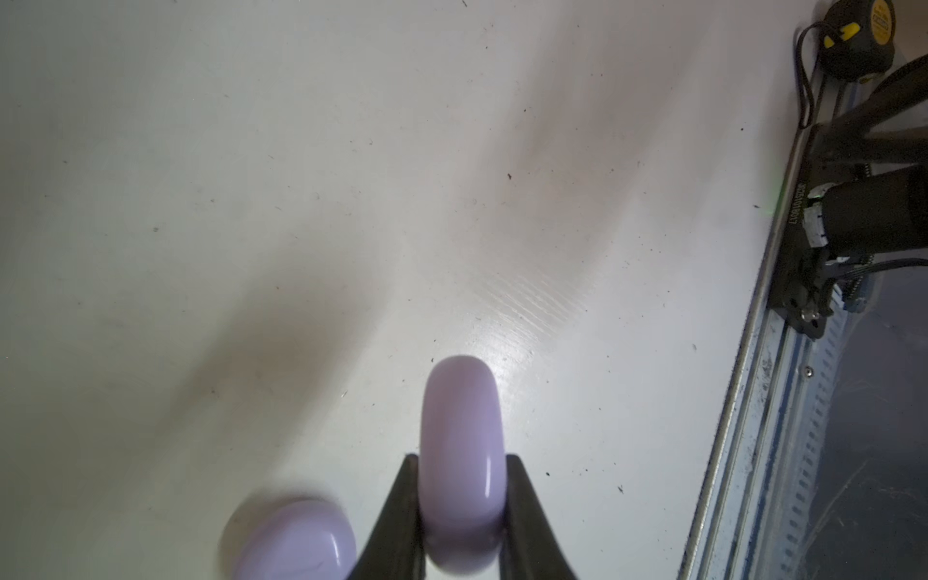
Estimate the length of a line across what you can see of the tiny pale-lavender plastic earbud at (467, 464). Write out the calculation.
True span ≈ 2.0 cm
Opposite edges: (418, 464), (505, 464)
Span in pixels = 505 - 418 = 87 px
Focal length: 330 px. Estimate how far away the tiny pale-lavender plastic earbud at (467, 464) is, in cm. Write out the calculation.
Distance = focal length × true span / span in pixels = 330 × 2.0 / 87 = 7.6 cm
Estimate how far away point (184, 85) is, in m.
0.146
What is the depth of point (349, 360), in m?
0.164
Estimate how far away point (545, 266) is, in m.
0.207
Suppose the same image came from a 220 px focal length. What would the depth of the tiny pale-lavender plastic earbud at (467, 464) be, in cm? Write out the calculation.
Distance = focal length × true span / span in pixels = 220 × 2.0 / 87 = 5.1 cm
